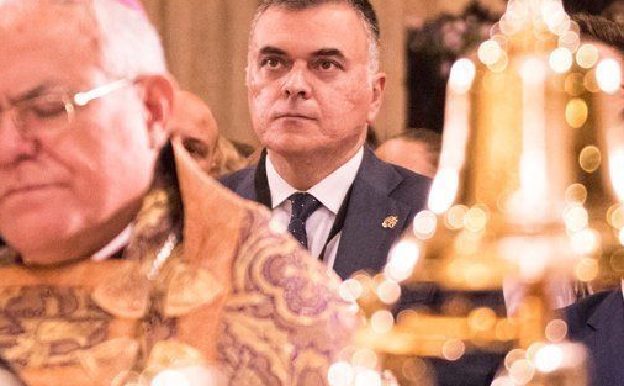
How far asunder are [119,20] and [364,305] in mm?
953

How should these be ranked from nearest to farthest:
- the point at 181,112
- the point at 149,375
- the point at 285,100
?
the point at 149,375 < the point at 285,100 < the point at 181,112

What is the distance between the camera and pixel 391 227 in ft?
31.6

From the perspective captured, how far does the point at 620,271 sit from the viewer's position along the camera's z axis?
4522 millimetres

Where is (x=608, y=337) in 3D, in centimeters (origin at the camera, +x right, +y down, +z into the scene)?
(68, 33, 928)

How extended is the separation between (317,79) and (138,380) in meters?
3.98

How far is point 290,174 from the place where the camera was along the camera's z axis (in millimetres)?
9914

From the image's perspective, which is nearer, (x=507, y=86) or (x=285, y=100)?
(x=507, y=86)

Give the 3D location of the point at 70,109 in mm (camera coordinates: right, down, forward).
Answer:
(-368, -128, 6192)

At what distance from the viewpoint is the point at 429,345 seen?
455 centimetres

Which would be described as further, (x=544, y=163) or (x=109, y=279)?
(x=109, y=279)

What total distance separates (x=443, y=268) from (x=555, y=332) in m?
0.30

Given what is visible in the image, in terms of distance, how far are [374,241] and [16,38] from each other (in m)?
3.45

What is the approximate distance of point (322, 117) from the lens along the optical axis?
9.78 m

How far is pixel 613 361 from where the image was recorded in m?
9.16

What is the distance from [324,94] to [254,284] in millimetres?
3138

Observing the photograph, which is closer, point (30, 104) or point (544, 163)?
point (544, 163)

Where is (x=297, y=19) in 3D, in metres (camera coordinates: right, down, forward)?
(-0.03, -0.42, 9.80)

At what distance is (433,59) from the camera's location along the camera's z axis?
17.8 m

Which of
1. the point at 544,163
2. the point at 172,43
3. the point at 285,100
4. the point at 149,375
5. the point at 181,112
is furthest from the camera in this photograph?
the point at 172,43

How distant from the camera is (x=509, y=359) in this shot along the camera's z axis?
469 cm

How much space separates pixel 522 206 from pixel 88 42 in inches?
78.2

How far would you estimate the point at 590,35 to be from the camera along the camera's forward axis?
37.1 ft
